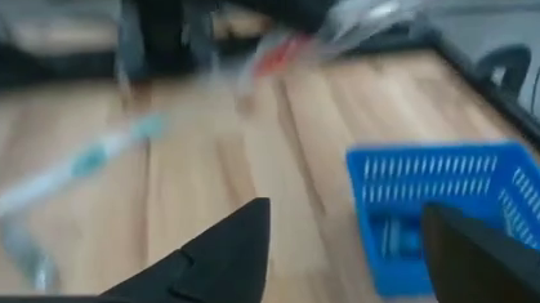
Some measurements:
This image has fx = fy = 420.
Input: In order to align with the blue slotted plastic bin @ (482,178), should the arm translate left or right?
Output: Right.
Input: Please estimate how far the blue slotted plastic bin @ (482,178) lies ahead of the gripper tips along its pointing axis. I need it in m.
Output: 0.235 m.
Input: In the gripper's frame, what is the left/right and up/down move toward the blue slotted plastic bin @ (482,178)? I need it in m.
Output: Right: 0.135 m; down: 0.101 m.
